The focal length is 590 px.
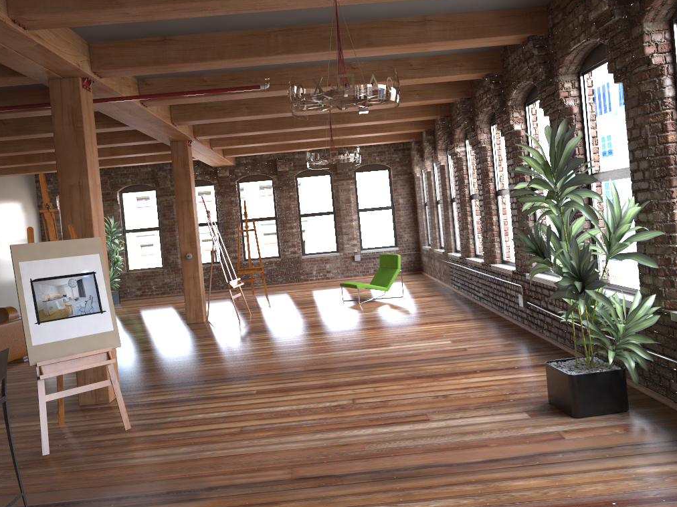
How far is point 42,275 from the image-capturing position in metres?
4.70

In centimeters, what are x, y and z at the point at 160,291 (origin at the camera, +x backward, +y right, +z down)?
(-1483, -442, 94)

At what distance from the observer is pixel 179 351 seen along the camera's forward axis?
7.78 meters

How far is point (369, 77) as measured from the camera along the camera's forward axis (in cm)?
386

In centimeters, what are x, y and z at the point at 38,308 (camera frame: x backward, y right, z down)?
(-462, -232, 42)

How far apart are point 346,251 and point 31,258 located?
1054cm

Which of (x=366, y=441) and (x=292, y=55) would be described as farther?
(x=292, y=55)

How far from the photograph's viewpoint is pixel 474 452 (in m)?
3.78

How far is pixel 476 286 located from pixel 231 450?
6131mm

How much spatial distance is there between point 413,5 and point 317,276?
10.2 metres

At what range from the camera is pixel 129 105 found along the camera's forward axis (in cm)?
685

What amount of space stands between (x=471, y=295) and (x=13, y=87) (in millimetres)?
7245

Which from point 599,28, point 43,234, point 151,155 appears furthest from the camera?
point 43,234

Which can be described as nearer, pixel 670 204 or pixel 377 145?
pixel 670 204

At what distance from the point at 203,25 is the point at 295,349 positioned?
3.88 m

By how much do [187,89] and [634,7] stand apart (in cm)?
482

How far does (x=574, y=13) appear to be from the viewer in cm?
499

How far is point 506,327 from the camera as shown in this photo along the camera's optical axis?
7.42m

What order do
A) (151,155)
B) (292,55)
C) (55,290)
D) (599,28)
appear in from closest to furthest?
(599,28), (55,290), (292,55), (151,155)

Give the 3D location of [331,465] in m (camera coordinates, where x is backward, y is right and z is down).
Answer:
(-3.77, -0.04, 1.33)

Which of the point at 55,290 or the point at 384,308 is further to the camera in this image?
the point at 384,308

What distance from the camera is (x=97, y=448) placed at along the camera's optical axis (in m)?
4.46

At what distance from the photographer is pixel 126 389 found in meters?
6.09
